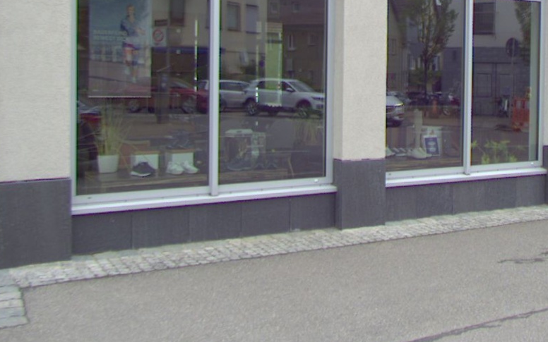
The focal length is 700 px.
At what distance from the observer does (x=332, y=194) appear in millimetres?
6665

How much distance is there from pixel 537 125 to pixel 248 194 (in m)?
3.87

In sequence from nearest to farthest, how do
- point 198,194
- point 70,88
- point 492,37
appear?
point 70,88 < point 198,194 < point 492,37

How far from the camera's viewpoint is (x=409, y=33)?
17.1 m

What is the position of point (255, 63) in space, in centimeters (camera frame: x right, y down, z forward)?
(-31, -184, 1248)

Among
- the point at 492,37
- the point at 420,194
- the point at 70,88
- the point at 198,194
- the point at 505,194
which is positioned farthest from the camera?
the point at 492,37

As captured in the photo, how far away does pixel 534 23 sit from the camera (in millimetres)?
7952

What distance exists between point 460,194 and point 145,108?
20.2ft

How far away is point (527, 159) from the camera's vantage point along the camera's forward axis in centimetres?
783

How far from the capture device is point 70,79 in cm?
555

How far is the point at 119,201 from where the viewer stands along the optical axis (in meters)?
5.90

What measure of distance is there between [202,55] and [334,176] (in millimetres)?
6430

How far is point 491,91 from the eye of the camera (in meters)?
14.8

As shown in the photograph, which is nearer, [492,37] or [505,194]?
[505,194]

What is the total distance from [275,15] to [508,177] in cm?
649

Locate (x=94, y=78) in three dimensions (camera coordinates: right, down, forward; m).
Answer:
(-1.63, -0.83, 6.73)

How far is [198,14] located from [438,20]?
6.95 meters

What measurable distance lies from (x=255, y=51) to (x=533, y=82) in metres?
5.68

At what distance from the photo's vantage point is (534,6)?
794cm

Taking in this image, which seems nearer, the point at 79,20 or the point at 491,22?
the point at 79,20

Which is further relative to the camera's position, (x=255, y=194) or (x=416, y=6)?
(x=416, y=6)

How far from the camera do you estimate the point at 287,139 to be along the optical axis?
30.3ft

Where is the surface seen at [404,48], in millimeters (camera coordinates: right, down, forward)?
(3254, -2924, 17030)
